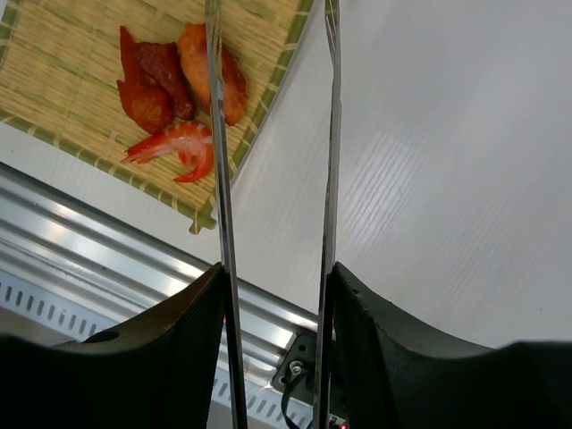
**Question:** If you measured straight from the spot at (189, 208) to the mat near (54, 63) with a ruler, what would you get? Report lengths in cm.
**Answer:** About 15.6 centimeters

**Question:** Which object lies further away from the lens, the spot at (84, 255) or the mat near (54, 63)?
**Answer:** The spot at (84, 255)

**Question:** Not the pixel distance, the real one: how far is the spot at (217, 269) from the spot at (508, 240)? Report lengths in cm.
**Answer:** About 27.4 centimeters

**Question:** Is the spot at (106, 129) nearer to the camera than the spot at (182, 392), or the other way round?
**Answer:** The spot at (182, 392)

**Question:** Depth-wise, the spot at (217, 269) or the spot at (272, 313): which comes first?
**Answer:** The spot at (217, 269)

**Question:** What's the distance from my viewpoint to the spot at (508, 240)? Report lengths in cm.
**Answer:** About 29.6 centimeters

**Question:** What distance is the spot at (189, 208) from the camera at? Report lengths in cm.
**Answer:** About 28.4 centimeters

